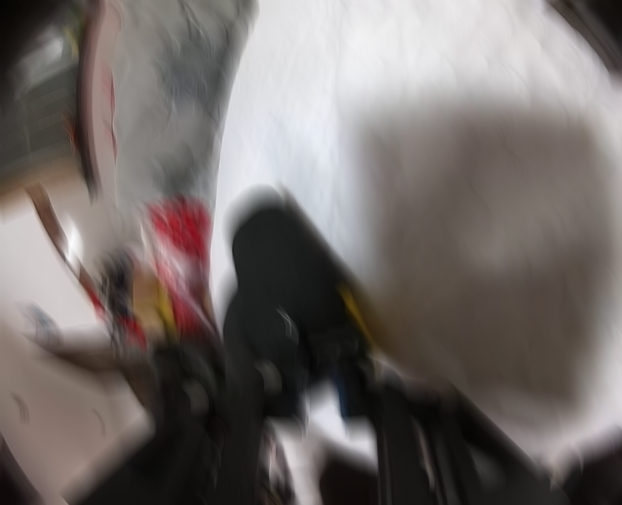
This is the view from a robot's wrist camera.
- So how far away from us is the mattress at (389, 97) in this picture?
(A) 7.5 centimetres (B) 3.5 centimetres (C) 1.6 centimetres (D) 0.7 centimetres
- (A)
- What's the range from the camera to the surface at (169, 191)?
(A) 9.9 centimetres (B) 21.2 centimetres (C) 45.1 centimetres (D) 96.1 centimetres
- (C)
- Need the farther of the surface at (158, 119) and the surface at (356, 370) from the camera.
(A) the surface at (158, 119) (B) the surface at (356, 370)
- (A)
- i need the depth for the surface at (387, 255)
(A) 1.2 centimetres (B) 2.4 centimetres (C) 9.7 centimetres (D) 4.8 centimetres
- (C)
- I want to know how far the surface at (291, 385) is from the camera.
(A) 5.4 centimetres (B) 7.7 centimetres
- (B)
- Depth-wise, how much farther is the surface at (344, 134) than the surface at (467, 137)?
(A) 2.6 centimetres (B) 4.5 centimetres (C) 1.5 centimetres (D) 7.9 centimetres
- (B)
